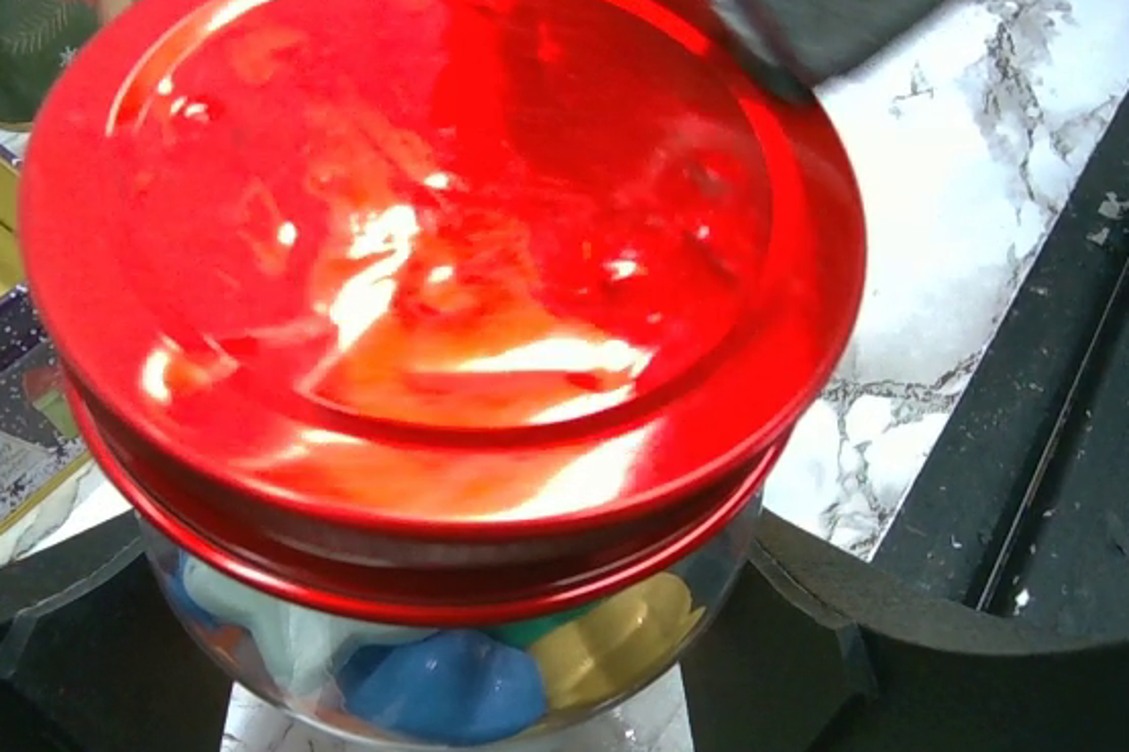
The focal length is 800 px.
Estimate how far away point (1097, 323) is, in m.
0.253
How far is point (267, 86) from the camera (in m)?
0.062
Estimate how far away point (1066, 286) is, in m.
0.260
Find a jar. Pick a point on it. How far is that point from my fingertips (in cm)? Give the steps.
Where the fingertips would meet: at (459, 468), depth ≈ 14.9 cm
Jar: at (445, 284), depth ≈ 5.4 cm
Forward = object depth - fingertip depth = 5.4 - 14.9 = -9.5 cm
Right of the fingertips ≈ 0.3 cm
Down from the fingertips ≈ -2.4 cm
Straight-line distance = sqrt(forward^2 + right^2 + down^2) = sqrt((-9.5)^2 + 0.3^2 + (-2.4)^2) = 9.8 cm
